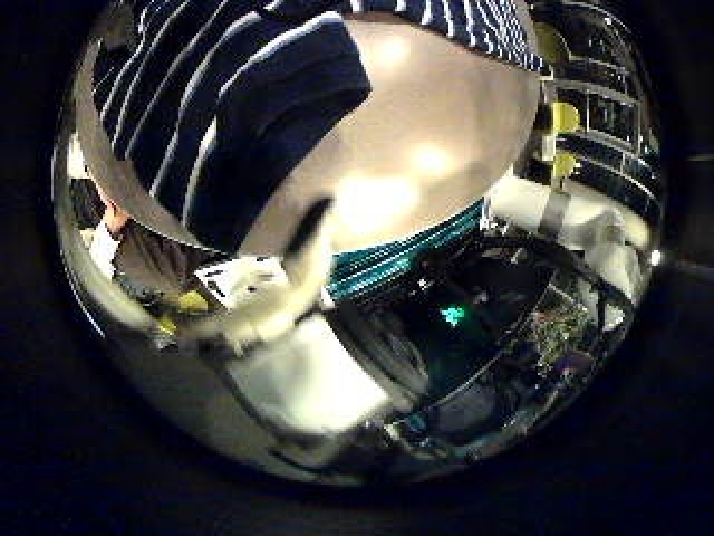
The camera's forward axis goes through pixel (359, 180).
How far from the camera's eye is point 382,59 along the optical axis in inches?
3.62

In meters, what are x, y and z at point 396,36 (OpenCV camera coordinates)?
(0.025, -0.097, 0.090)

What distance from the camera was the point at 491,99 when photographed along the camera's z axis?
0.143 m

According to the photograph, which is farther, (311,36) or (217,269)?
(217,269)

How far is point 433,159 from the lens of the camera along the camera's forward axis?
0.129 m

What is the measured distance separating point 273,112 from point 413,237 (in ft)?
0.795

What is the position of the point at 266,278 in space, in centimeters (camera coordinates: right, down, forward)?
(-10.1, 10.5, 15.2)

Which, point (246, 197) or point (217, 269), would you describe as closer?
point (246, 197)

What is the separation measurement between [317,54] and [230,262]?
19.5cm

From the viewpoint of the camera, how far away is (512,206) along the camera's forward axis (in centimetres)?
24.9

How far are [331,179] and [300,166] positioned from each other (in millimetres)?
20

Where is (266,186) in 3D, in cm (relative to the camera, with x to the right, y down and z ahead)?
(-4.8, 0.3, 8.0)

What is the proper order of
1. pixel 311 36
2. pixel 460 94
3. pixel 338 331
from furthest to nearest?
pixel 338 331 → pixel 460 94 → pixel 311 36

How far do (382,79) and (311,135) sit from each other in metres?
0.058

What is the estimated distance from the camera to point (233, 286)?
0.140 m

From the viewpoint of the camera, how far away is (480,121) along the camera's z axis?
0.468ft

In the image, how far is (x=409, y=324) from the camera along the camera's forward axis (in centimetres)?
23.3

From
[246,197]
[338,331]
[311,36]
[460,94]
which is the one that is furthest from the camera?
[338,331]

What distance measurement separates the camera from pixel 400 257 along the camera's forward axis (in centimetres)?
24.1

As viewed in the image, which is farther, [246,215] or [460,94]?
[460,94]

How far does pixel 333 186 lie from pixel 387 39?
0.337 ft

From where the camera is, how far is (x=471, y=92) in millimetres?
129
